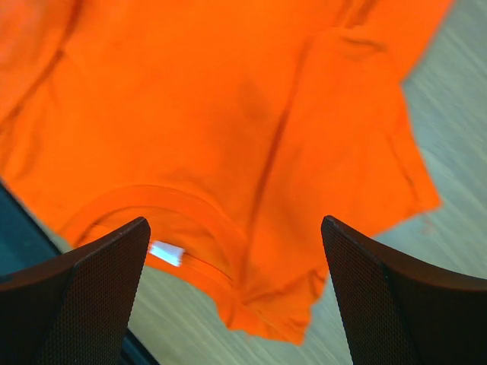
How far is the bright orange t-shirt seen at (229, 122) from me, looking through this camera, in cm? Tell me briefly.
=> The depth is 25.2 cm.
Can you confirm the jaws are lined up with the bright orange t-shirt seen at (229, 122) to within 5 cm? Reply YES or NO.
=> YES
